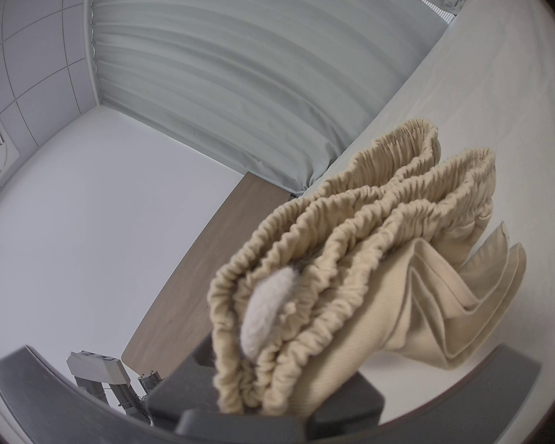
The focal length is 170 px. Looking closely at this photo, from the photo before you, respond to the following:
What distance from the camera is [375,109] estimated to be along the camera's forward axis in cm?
73.0

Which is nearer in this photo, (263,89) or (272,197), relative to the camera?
(263,89)

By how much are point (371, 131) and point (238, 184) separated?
925 millimetres

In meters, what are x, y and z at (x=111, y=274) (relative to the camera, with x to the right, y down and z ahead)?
(-0.933, 0.315, 0.707)

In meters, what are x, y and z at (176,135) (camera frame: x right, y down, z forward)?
(-0.859, -0.735, 1.220)

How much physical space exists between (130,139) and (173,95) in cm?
60.7

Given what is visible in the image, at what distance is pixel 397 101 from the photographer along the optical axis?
1.825 ft

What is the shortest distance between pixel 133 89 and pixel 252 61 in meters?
1.130

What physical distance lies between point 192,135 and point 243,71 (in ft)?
2.198

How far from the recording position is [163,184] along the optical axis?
42.48 inches

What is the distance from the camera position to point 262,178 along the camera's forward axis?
51.88 inches

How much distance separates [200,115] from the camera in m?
1.042

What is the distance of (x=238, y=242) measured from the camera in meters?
1.041

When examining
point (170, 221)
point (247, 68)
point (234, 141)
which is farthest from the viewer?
point (234, 141)

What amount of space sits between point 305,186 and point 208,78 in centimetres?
99.2

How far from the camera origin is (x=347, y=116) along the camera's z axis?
0.813 m

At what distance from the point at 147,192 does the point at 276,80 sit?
43.35 inches

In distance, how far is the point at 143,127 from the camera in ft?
3.955

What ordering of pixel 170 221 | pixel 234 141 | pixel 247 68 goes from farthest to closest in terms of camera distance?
pixel 234 141
pixel 170 221
pixel 247 68

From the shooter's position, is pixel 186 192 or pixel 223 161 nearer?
pixel 186 192

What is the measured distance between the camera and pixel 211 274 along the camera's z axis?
35.45 inches

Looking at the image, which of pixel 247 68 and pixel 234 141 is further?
pixel 234 141

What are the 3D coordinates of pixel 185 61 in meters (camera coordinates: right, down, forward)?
(-0.563, -1.007, 0.729)
